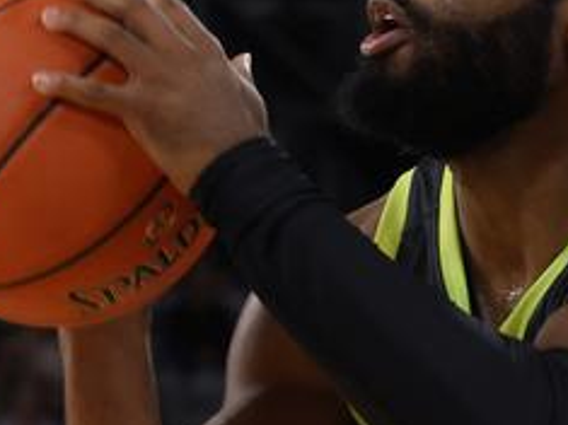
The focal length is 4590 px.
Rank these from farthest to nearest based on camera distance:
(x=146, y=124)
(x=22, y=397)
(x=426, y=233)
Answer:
(x=22, y=397), (x=426, y=233), (x=146, y=124)

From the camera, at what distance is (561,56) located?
5.25 meters

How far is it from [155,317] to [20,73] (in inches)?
677

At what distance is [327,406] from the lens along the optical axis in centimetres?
599

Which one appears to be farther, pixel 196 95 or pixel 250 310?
pixel 250 310

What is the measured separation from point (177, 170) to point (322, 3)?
749 inches

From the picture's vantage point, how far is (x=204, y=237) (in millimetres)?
4937

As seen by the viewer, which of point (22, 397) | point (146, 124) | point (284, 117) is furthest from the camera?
point (284, 117)

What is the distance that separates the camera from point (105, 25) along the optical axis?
15.0 feet

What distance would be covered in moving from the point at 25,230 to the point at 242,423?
3.98ft

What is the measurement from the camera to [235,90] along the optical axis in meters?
4.56

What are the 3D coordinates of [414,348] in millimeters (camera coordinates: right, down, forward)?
(120, 126, 4221)

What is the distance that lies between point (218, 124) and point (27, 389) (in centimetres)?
1513

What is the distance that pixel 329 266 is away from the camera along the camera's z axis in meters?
4.27

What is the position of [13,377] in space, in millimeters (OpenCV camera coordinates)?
(-1179, 722, 20074)

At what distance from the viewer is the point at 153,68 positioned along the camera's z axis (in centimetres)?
450

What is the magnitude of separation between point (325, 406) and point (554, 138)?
749 millimetres

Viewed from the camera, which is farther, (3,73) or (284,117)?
(284,117)

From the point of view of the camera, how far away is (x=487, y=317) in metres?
5.51

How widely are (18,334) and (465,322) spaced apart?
16.9 m

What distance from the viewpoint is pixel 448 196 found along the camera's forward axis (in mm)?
5775

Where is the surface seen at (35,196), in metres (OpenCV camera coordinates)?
(-0.25, -0.02, 4.68)
